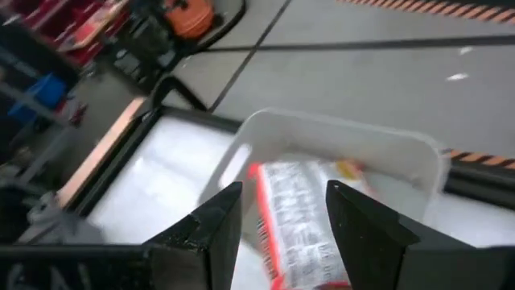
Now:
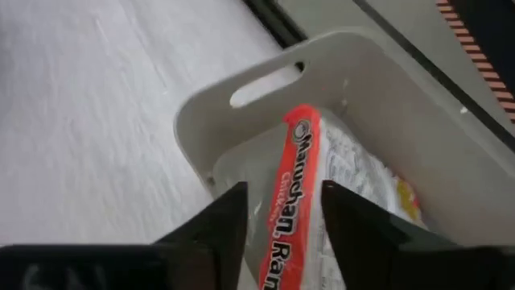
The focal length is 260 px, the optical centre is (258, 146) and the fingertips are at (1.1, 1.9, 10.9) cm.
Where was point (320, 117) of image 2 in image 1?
[262, 163]
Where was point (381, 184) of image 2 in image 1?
[314, 173]
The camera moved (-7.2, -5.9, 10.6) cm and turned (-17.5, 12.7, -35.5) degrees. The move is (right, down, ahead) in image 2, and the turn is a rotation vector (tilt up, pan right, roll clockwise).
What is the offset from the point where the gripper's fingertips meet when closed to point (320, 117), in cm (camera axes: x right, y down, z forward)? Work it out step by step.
Match in image 1: (262, 163)
Lens distortion: small
With the camera's turn undone = (262, 163) rotated by (17.5, -12.7, 35.5) degrees = (220, 68)
Parallax in x = 220 - 320 = -100 px
Pixels from centre = 220 - 258 = -38 px
Depth = (focal length * move right - pixels from centre * move ahead) / parallax = (260 * (-7.2) - (-38) * 10.6) / (-100) = (-1872 - (-402.8)) / (-100) = -1469.2 / (-100) = 14.7 cm
Right of the camera = (x - centre x) * depth / focal length = (320 - 258) * 14.7 / 260 = 3.5 cm
Down from the camera = (y - centre y) * depth / focal length = (117 - 146) * 14.7 / 260 = -1.6 cm
Offset = (right, down, depth) - fingertips = (3.5, -1.6, 14.7) - (1.1, 1.9, 10.9) = (2.4, -3.5, 3.8) cm
Between the fingers? no
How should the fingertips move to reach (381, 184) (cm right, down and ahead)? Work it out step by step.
Match in image 1: (314, 173)
Lens distortion: small
With the camera's turn undone = (314, 173) rotated by (17.5, -12.7, 35.5) degrees = (257, 108)
Parallax in x = 257 - 381 = -124 px
Pixels from centre = 257 - 258 = -1 px
Depth = (focal length * move right - pixels from centre * move ahead) / parallax = (260 * (-7.2) - (-1) * 10.6) / (-124) = (-1872 - (-10.6)) / (-124) = -1861.4 / (-124) = 15.0 cm
Right of the camera = (x - centre x) * depth / focal length = (381 - 258) * 15.0 / 260 = 7.1 cm
Down from the camera = (y - centre y) * depth / focal length = (184 - 146) * 15.0 / 260 = 2.2 cm
Offset = (right, down, depth) - fingertips = (7.1, 2.2, 15.0) - (1.1, 1.9, 10.9) = (6.0, 0.3, 4.1) cm
Between the fingers? no
